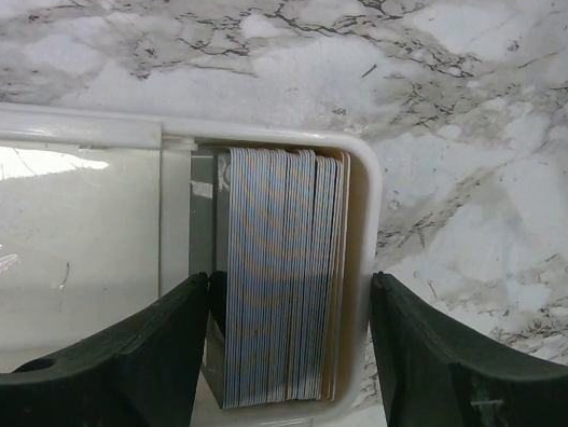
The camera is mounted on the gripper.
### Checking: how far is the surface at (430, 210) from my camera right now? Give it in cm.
~21 centimeters

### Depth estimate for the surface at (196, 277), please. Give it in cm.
~14 centimeters

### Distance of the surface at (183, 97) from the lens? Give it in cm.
~17 centimeters

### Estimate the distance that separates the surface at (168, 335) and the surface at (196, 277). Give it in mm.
~36 millimeters

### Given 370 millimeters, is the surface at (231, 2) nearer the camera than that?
yep

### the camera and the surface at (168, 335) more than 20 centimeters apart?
nope

